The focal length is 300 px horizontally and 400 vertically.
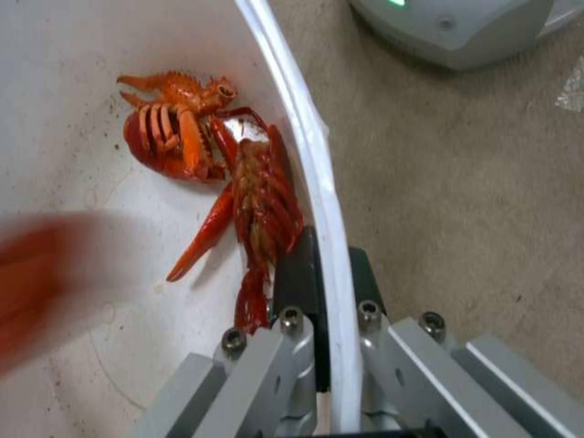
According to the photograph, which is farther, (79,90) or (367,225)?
(367,225)

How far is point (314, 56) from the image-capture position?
0.79 meters

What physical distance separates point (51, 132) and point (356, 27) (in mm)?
719

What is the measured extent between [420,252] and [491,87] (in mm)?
308

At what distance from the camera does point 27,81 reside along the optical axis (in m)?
0.17

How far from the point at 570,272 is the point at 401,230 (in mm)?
321

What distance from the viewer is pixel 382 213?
71.8cm

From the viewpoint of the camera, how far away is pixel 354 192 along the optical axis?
744 mm

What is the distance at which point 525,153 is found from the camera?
614 millimetres

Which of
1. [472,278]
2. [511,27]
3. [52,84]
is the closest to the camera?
[52,84]

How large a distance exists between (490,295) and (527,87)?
337mm

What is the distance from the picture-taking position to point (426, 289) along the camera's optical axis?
67.9 cm

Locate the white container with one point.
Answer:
(316,159)

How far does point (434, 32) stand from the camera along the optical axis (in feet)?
1.81

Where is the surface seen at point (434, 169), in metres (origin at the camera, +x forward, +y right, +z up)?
(0.677, 0.325, 0.087)

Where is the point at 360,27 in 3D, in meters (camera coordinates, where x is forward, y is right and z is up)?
(0.744, 0.171, 0.363)

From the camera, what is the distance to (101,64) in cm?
18.2
